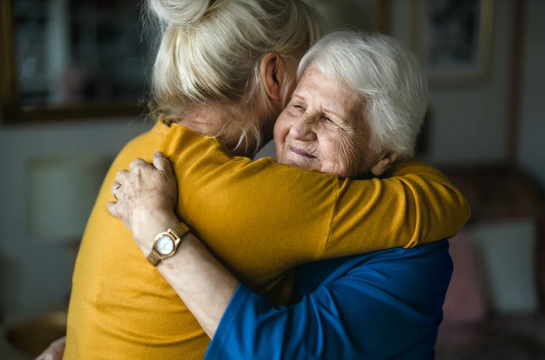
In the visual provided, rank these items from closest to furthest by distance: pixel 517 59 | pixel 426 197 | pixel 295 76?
pixel 426 197
pixel 295 76
pixel 517 59

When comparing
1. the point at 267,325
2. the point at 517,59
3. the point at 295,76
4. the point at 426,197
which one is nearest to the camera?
the point at 267,325

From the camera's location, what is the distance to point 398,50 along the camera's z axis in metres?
1.09

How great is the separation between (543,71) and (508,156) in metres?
0.75

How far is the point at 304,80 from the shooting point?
1.09m

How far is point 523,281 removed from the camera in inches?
127

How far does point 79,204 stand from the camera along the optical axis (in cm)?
256

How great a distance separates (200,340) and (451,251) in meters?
2.47

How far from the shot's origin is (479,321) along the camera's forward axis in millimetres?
3051

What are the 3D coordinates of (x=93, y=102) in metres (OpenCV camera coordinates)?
(-1.14, -0.49, 3.11)

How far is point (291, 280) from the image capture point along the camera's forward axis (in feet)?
3.25

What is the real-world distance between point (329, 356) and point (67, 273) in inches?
111

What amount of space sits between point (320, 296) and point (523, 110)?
396 centimetres

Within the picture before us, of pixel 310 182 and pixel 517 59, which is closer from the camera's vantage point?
pixel 310 182

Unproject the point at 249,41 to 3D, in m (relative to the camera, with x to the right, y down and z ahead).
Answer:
(-0.05, -0.29, 1.02)

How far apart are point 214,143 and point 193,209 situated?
134 millimetres

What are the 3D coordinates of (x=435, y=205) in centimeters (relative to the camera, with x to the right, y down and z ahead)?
(32, 5, 96)

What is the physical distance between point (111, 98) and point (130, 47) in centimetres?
35

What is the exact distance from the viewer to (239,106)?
1060mm

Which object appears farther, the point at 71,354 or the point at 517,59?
the point at 517,59

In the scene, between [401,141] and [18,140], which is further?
[18,140]

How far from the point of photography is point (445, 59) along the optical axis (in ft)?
12.8

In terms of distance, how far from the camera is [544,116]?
4.07 m
